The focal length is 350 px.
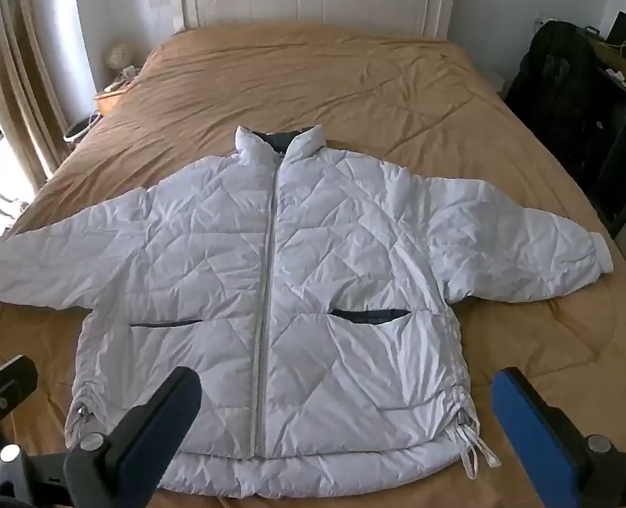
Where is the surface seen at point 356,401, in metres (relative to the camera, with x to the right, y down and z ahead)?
(0.056, 0.198, 0.428)

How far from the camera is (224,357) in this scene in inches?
18.44

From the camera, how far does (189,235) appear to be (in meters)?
0.646

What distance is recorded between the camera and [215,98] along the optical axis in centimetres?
114.4

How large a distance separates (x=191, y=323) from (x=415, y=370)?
0.350 metres

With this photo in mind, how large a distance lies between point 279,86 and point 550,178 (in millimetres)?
997

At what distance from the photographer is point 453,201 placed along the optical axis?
66.7 centimetres

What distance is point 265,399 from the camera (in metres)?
0.432

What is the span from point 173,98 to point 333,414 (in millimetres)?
1268

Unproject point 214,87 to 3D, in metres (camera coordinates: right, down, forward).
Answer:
(-0.403, -0.660, 1.210)

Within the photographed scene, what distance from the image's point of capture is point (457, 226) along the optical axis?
61.9cm

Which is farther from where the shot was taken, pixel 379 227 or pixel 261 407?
pixel 379 227

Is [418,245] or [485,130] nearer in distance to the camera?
[418,245]

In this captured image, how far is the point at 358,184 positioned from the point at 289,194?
150 mm

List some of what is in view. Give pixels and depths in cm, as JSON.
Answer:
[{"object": "side drawstring", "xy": [471, 447], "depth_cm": 34.4}]

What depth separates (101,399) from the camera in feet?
1.318

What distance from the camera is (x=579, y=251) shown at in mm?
585
